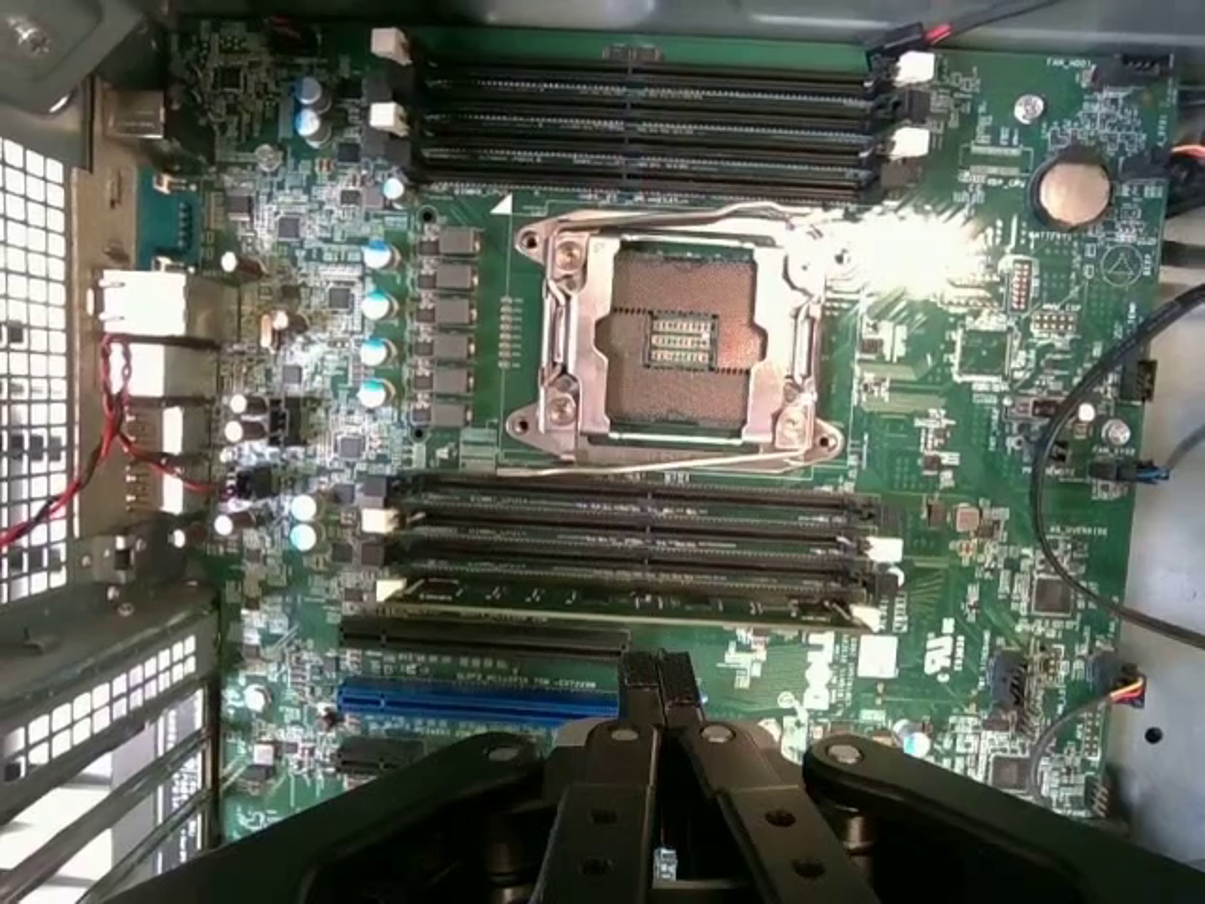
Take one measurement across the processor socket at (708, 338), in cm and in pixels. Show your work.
Actual size ≈ 8.2 cm
Opposite edges: (543, 346), (817, 334)
Size in pixels = √((817 − 543)² + (346 − 334)²) = 274 px
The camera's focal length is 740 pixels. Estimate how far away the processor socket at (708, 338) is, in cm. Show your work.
Distance from the camera = focal length × actual size ÷ size in pixels = 740 × 8.2 ÷ 274 = 22.1 cm
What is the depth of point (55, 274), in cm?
18.8
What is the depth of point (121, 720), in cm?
19.2
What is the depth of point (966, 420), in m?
0.225
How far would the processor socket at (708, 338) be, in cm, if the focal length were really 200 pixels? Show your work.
Distance from the camera = focal length × actual size ÷ size in pixels = 200 × 8.2 ÷ 274 = 6.0 cm
